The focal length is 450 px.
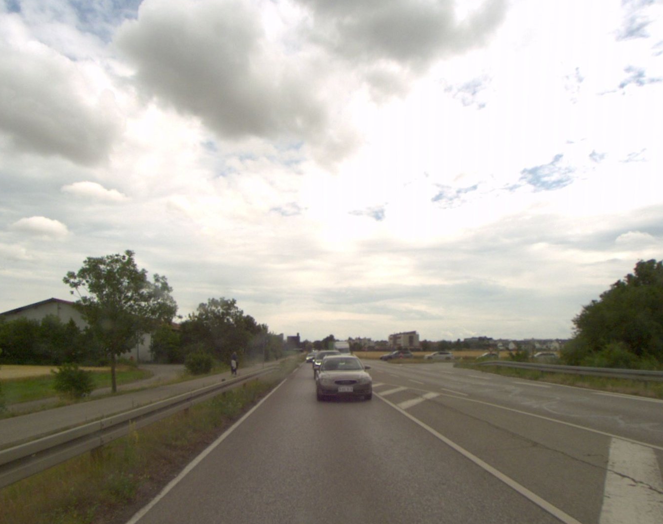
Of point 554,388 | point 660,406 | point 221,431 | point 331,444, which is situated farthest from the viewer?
point 554,388

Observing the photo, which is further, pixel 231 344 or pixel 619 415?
pixel 231 344

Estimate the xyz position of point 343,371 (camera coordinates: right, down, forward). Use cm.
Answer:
(43, 412, 1654)

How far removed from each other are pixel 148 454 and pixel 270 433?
10.5 ft

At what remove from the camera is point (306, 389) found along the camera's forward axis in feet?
62.5

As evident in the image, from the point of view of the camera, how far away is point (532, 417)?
10.2 metres

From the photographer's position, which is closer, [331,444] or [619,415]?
[331,444]

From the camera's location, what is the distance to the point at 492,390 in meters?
16.7

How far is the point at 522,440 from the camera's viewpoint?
25.2 ft

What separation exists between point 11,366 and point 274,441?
52210 millimetres

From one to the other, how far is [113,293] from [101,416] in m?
8.30

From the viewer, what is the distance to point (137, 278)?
67.1 ft

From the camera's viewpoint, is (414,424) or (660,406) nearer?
(414,424)

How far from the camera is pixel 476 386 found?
18903mm

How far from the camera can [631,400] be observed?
13.0 metres

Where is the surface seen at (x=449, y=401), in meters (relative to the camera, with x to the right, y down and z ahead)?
(3.65, 4.32, 13.54)

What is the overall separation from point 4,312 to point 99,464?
78.3 meters

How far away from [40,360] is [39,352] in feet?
6.71

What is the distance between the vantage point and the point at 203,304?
5469 cm

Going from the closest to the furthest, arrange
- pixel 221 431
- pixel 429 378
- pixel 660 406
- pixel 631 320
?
pixel 221 431, pixel 660 406, pixel 429 378, pixel 631 320

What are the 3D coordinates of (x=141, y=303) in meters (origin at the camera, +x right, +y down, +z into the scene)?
(-8.74, 1.90, 20.36)

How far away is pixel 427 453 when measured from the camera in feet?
22.2

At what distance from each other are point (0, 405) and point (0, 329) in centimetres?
5632
